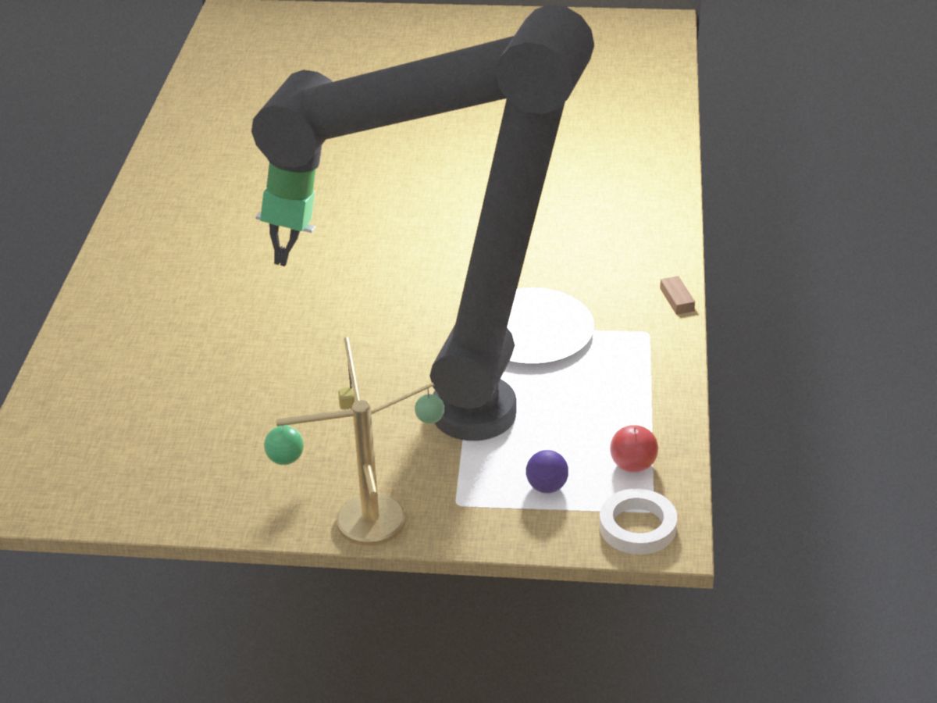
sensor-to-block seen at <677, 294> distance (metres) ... 2.80
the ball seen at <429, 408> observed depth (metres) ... 2.26
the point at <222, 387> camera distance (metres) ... 2.66
